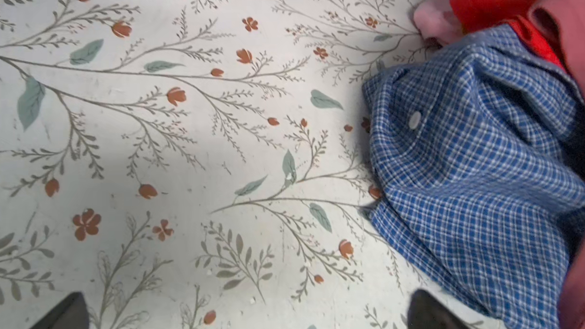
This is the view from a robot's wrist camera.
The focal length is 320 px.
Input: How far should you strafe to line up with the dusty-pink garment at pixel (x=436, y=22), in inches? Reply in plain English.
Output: Taken left-right from the claw, the dusty-pink garment at pixel (x=436, y=22) is located 8.6 in right.
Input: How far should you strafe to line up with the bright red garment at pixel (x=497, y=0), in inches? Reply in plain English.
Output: Taken left-right from the claw, the bright red garment at pixel (x=497, y=0) is located 9.7 in right.
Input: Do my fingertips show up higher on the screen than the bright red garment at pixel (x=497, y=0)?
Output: No.
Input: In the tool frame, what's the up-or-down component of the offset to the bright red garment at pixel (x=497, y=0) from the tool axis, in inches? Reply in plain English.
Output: In the tool frame, the up-or-down offset from the tool line to the bright red garment at pixel (x=497, y=0) is 1.9 in up.
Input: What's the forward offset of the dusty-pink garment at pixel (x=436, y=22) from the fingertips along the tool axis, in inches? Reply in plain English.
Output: The gripper's remaining advance to be level with the dusty-pink garment at pixel (x=436, y=22) is 12.1 in.
